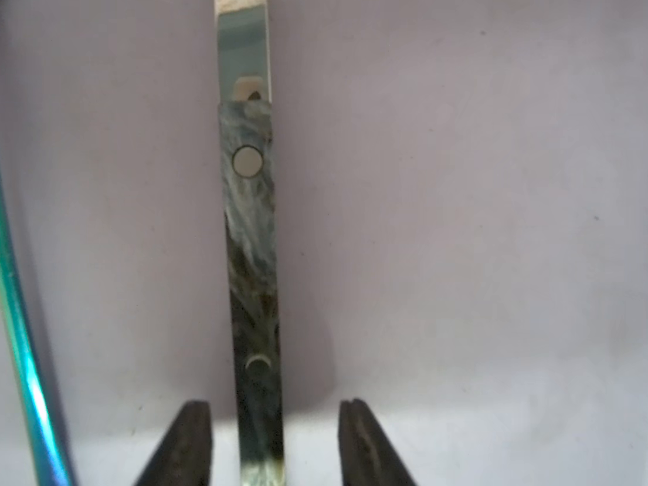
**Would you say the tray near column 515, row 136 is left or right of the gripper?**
right

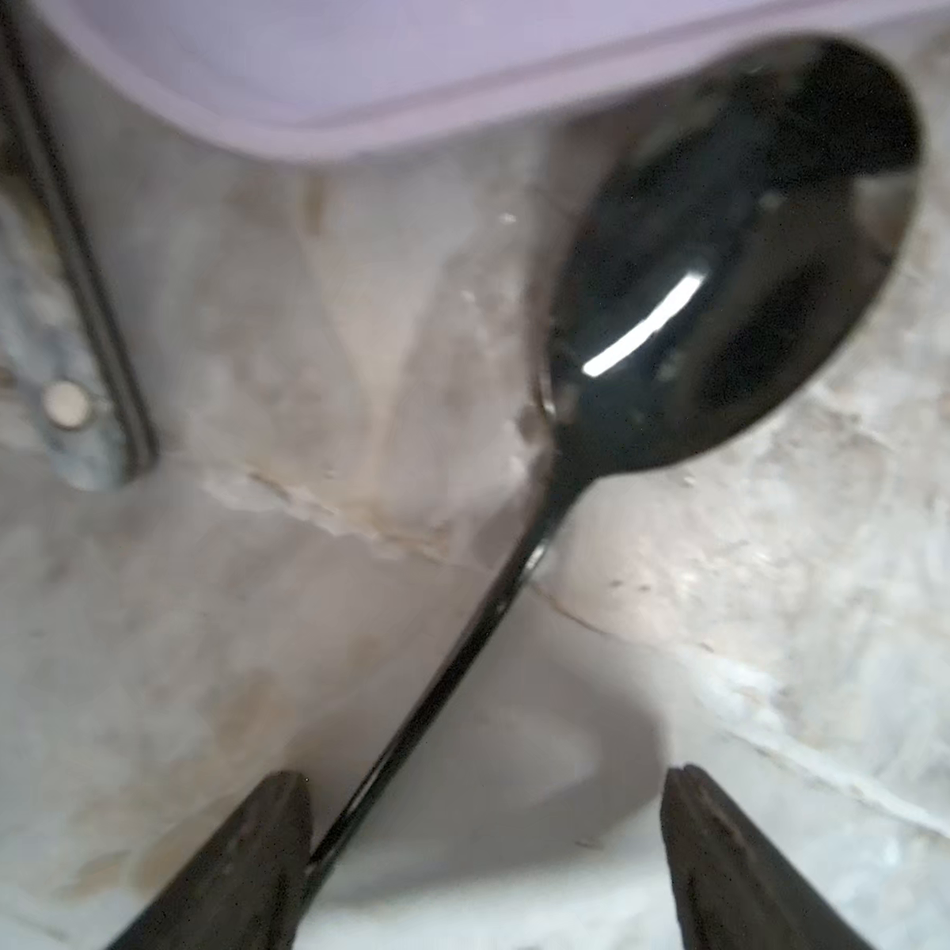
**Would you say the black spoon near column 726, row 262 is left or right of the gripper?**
right

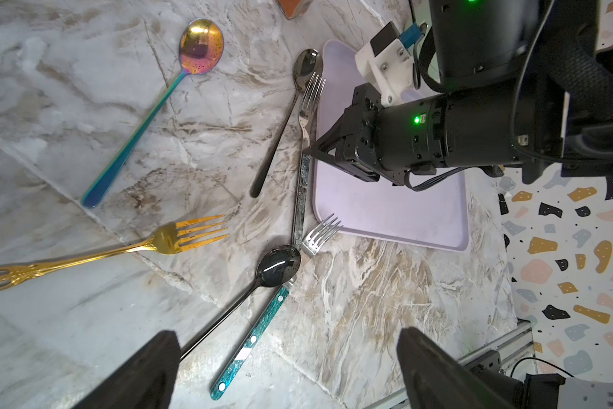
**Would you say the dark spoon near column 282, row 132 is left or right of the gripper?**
left

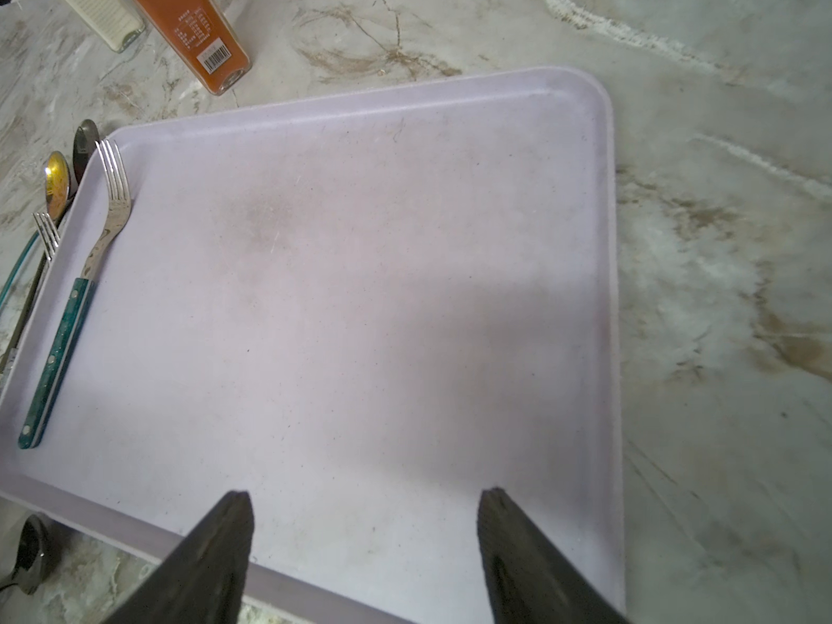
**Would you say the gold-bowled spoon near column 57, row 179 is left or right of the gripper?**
left

